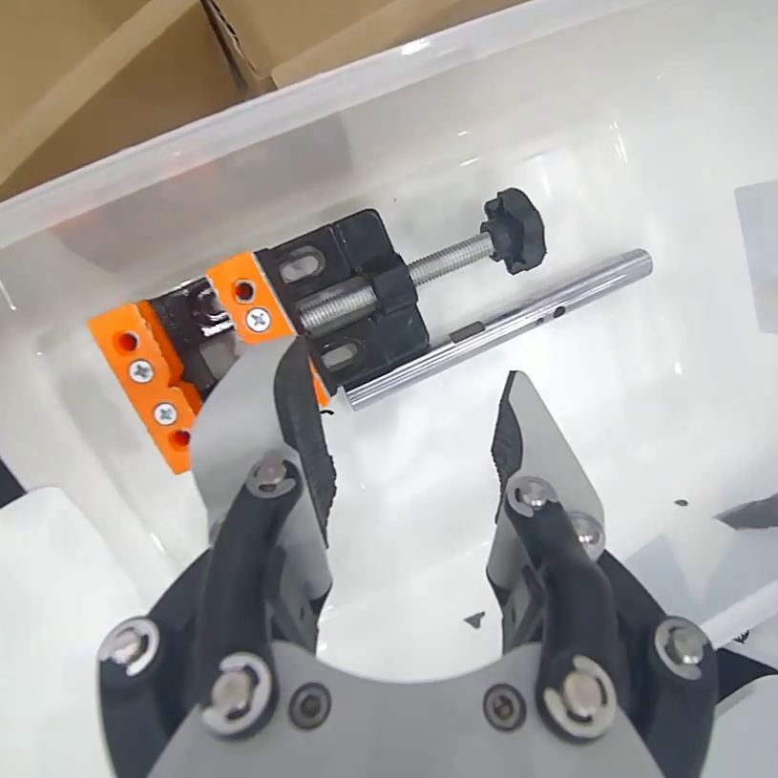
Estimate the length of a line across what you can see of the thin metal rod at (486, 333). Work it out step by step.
Real size ≈ 15.4 cm
Endpoints: (350, 397), (650, 257)
Size in the image = √((650 − 350)² + (397 − 257)²) = 331 px
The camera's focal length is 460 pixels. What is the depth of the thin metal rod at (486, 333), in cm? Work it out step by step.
Distance from the camera = focal length × real size / size in the image = 460 × 15.4 / 331 = 21.4 cm
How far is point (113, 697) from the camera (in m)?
0.06
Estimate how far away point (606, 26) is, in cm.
11.5
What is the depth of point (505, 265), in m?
0.19
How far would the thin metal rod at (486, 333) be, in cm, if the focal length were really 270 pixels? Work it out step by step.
Distance from the camera = focal length × real size / size in the image = 270 × 15.4 / 331 = 12.6 cm
